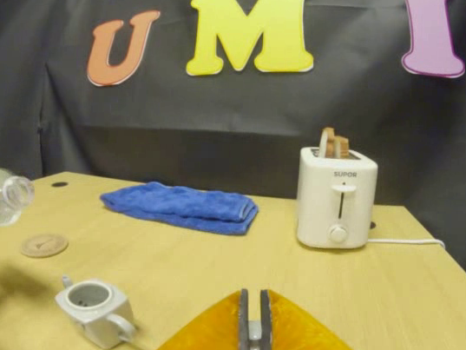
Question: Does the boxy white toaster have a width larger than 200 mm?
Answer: Nope

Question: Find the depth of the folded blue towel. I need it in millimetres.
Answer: Roughly 549 mm

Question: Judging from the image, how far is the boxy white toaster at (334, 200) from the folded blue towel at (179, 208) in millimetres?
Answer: Roughly 317 mm

